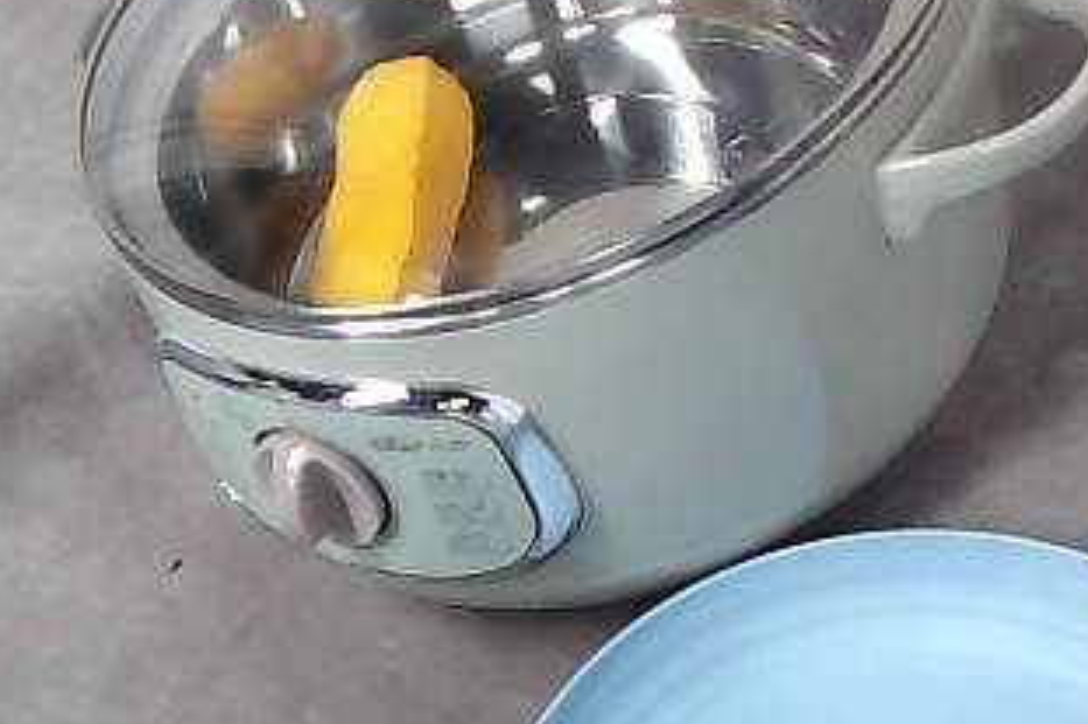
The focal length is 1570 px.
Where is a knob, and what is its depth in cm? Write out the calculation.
Pixel: (323, 491)
Edge pixels: (256, 463), (384, 527)
Span in the image = √((384 - 256)² + (527 - 463)²) = 143 px
Physical span ≈ 3.8 cm
Depth = focal length · physical span / span in the image = 1570 · 3.8 / 143 = 41.7 cm
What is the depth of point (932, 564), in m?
0.407
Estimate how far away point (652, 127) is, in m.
0.516
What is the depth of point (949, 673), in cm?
40.3
